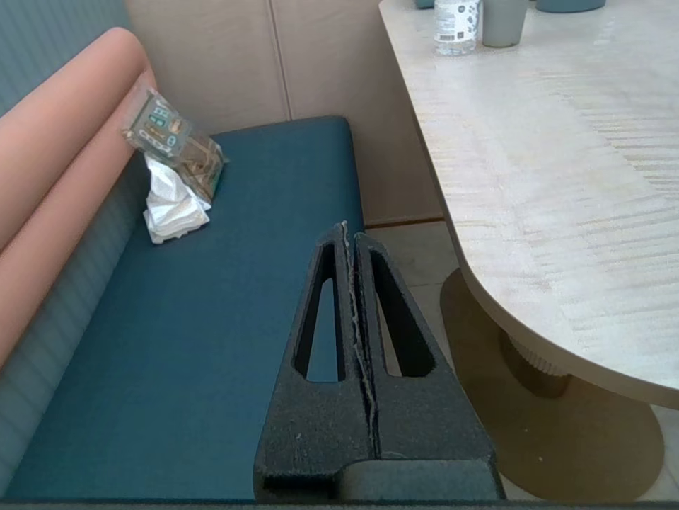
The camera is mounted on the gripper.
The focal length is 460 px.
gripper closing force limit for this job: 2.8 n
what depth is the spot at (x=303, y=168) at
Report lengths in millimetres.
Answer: 1253mm
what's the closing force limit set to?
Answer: 2.8 n
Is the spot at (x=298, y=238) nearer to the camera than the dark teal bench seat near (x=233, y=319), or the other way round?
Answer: The dark teal bench seat near (x=233, y=319)
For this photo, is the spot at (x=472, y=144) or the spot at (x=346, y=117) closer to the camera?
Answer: The spot at (x=472, y=144)
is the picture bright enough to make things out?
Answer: yes, it's lit well enough to see everything clearly, though it's a bit soft.
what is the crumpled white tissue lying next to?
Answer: it's next to a clear plastic packet on the bench seat.
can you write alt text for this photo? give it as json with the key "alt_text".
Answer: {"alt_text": "a black gripper pointing toward a teal bench with a plastic packet and white tissue on it, beside a pale table"}
